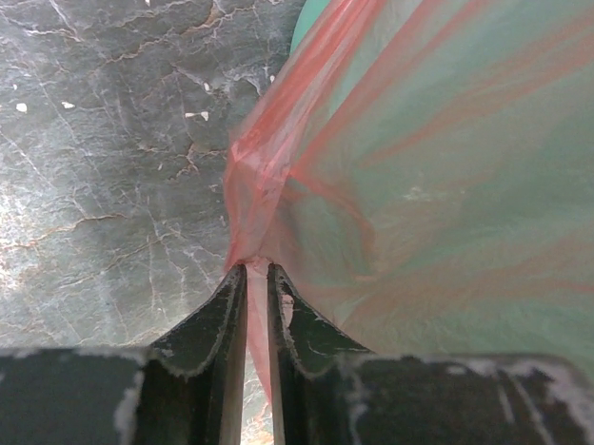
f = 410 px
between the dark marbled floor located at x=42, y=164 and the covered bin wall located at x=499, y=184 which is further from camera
covered bin wall
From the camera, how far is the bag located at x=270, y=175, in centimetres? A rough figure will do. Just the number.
17
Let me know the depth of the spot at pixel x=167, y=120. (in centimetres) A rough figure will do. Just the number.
15
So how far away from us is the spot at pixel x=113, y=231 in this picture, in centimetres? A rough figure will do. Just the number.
15
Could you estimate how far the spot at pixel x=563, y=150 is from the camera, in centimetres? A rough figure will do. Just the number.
19
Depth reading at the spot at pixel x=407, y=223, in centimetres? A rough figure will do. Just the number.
20
